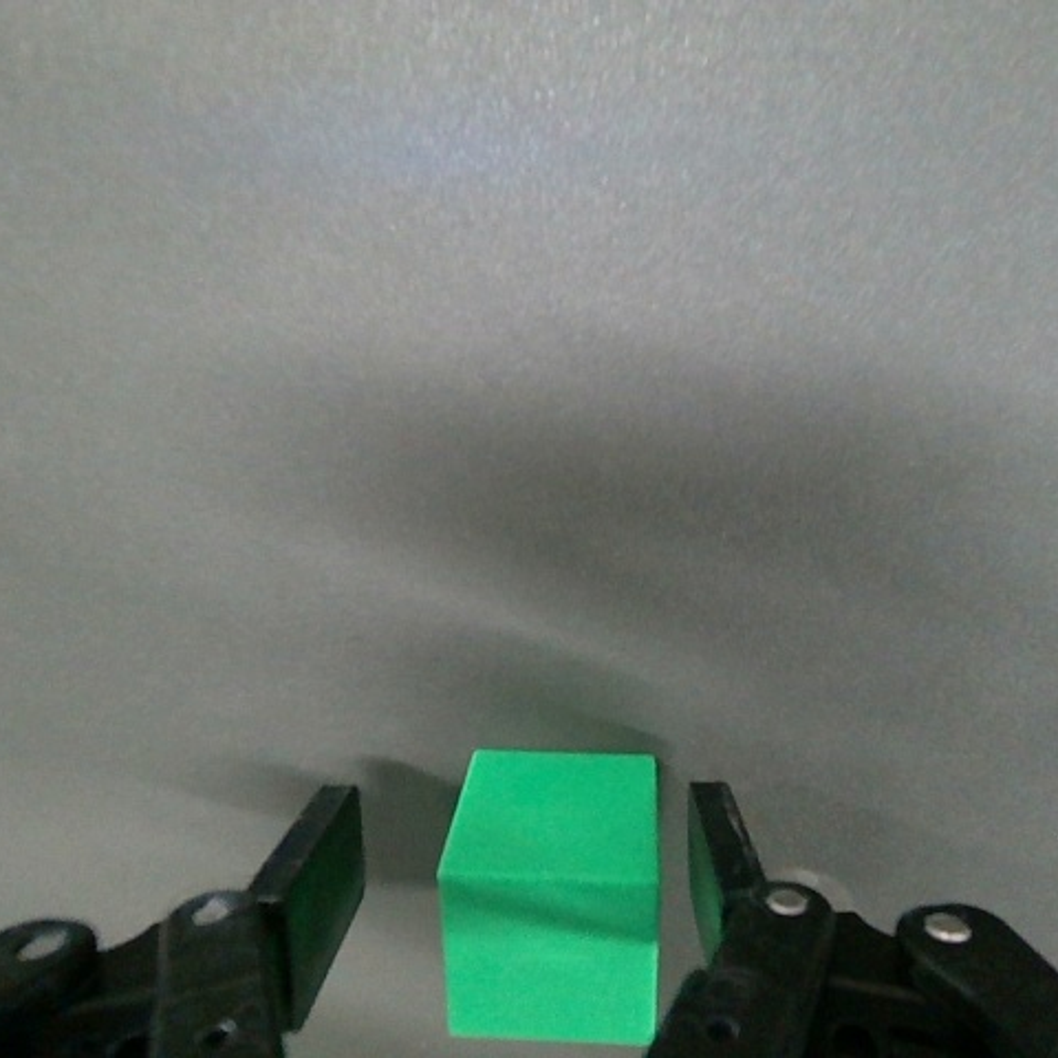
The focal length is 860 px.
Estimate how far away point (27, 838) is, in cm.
16.7
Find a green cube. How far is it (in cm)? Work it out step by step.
Location: (554, 922)
Opposite edges: (439, 894), (659, 899)
Apparent size = sqrt((659 - 439)^2 + (899 - 894)^2) = 220 px
Physical size ≈ 3.4 cm
Distance = focal length * physical size / apparent size = 860 * 3.4 / 220 = 13.3 cm
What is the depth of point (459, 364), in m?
0.13
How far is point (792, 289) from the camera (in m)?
0.13
